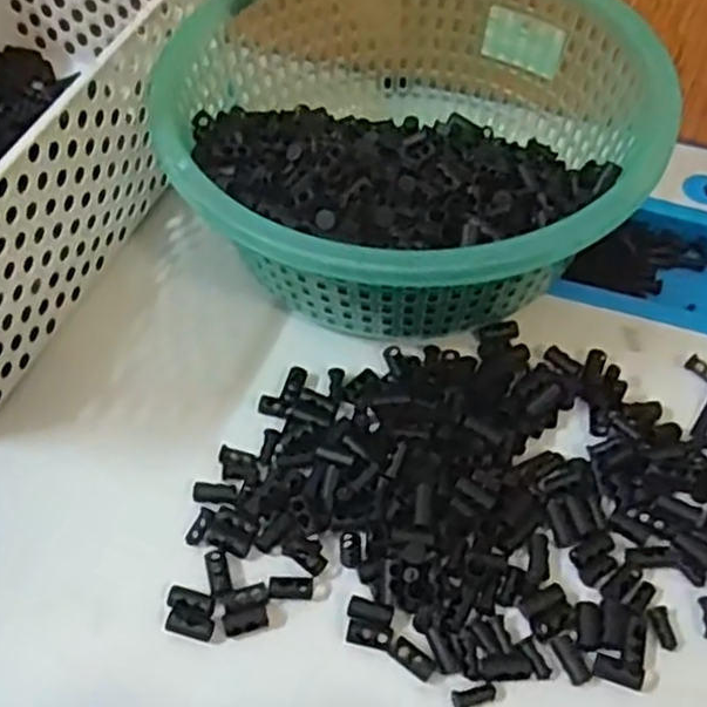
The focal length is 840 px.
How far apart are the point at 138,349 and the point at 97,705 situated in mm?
171

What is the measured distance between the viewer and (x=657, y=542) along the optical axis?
347mm

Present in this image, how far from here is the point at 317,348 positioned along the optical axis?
1.338 ft

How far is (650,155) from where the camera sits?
1.194 feet

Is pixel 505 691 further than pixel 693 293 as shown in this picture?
No

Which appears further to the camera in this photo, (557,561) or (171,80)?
(171,80)

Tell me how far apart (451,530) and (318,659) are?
74mm

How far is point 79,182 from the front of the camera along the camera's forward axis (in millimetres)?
385

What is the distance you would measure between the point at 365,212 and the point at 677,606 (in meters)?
0.205

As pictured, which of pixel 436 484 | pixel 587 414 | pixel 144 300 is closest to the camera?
pixel 436 484

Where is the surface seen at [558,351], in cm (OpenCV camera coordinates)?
(9.9, -0.1, 40.7)

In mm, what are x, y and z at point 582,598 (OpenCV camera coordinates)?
(91, 98, 333)

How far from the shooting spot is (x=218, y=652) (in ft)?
1.045

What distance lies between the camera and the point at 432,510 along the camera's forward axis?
0.344 metres

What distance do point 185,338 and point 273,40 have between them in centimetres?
18.2

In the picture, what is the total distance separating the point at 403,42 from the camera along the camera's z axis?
50.6 cm

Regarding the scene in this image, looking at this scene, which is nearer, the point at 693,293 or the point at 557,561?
the point at 557,561

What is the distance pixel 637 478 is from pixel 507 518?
0.061m

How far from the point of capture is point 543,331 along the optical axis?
413 millimetres

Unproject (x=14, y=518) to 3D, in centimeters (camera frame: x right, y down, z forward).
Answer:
(-14.7, 7.2, 35.7)

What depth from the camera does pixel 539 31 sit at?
18.44 inches

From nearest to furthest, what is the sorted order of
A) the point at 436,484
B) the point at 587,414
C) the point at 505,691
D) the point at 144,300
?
the point at 505,691 < the point at 436,484 < the point at 587,414 < the point at 144,300

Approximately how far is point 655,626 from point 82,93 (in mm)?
321
